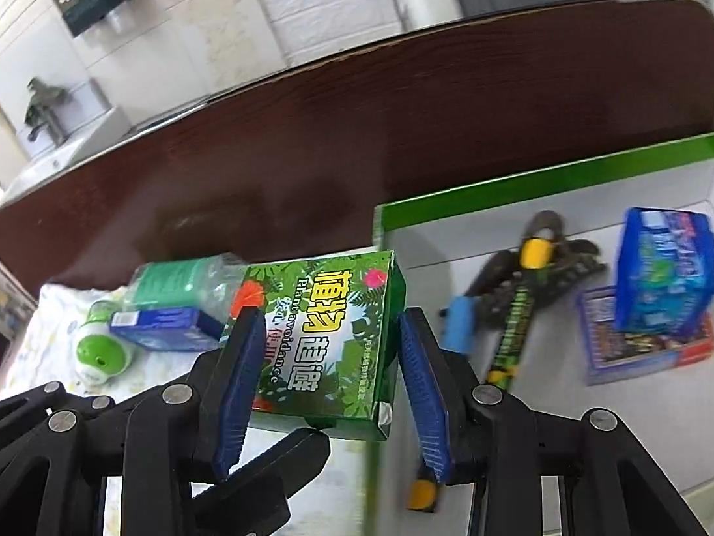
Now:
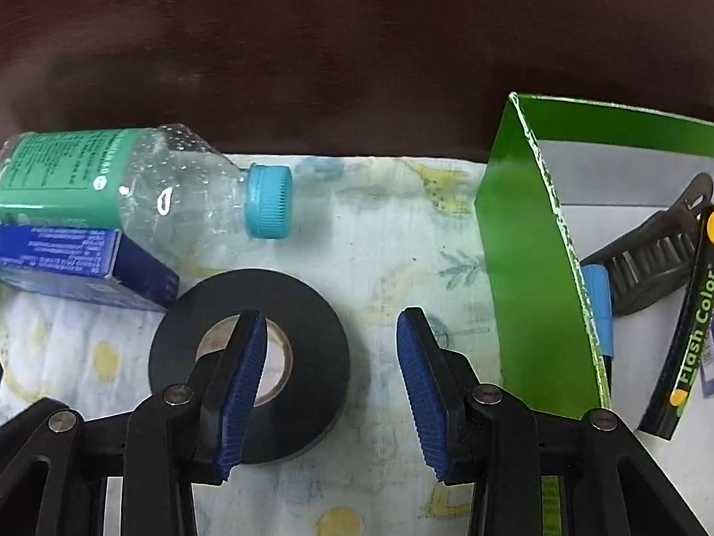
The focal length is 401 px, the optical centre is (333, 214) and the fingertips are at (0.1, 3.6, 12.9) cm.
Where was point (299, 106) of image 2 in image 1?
[300, 231]
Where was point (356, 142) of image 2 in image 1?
[331, 246]
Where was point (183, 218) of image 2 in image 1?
[230, 298]
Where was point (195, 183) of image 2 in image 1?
[235, 281]
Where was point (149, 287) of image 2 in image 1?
[216, 334]
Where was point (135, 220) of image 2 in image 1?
[206, 303]
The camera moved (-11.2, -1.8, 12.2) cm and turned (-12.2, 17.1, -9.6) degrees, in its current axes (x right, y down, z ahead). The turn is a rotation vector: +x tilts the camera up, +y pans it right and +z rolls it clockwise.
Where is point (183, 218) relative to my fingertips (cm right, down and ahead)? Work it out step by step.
In image 1: (230, 298)
Lens distortion: small
Without the rotation = (230, 298) rotated by (12.2, -17.1, 9.6) degrees = (83, 185)
Disparity in x = 83 − 183 = -100 px
Pixels from centre = 83 − 333 = -250 px
Depth = (focal length × move right − pixels from centre × move ahead) / disparity = (401 × (-11.2) − (-250) × 12.2) / (-100) = (-4491.2 − (-3050)) / (-100) = -1441.2 / (-100) = 14.4 cm
Right of the camera ≈ -5.6 cm
Down from the camera ≈ 0.1 cm
From the fingertips = (right, down, depth) − fingertips = (-5.6, 0.1, 14.4) − (0.1, 3.6, 12.9) = (-5.7, -3.5, 1.5) cm
If I closed now, would that point be between the fingertips? no
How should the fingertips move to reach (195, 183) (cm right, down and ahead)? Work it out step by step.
In image 1: (235, 281)
Lens distortion: small
Without the rotation = (235, 281) rotated by (12.2, -17.1, 9.6) degrees = (91, 168)
Disparity in x = 91 − 195 = -104 px
Pixels from centre = 91 − 333 = -242 px
Depth = (focal length × move right − pixels from centre × move ahead) / disparity = (401 × (-11.2) − (-242) × 12.2) / (-104) = (-4491.2 − (-2952.4)) / (-104) = -1538.8 / (-104) = 14.8 cm
Right of the camera ≈ -5.3 cm
Down from the camera ≈ -1.2 cm
From the fingertips = (right, down, depth) − fingertips = (-5.3, -1.2, 14.8) − (0.1, 3.6, 12.9) = (-5.4, -4.8, 1.9) cm
If I closed now, would that point be between the fingertips? no
